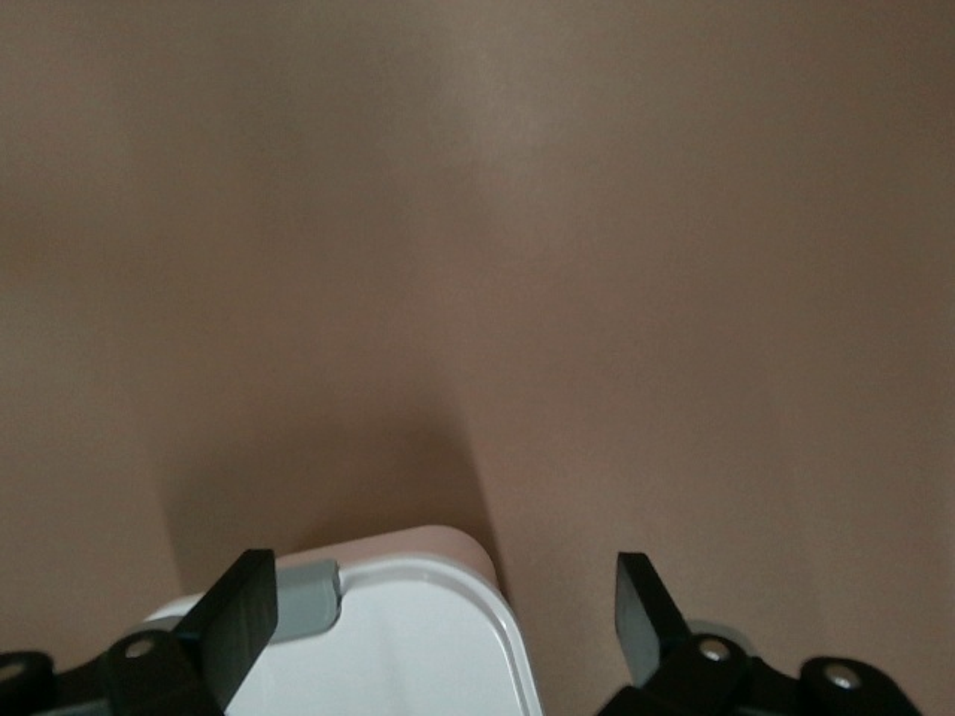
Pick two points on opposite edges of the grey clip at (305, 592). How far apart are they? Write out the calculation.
Physical size ≈ 3.6 cm
Endpoints: (305, 564), (305, 637)
Size in pixels = 637 - 564 = 73 px
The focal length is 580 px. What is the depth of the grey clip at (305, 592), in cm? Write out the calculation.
Depth = focal length * physical size / size in pixels = 580 * 3.6 / 73 = 28.6 cm
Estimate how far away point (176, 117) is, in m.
0.449
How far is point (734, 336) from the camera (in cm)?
43.5
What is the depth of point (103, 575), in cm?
46.6
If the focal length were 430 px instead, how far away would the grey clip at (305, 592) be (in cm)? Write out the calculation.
Depth = focal length * physical size / size in pixels = 430 * 3.6 / 73 = 21.2 cm
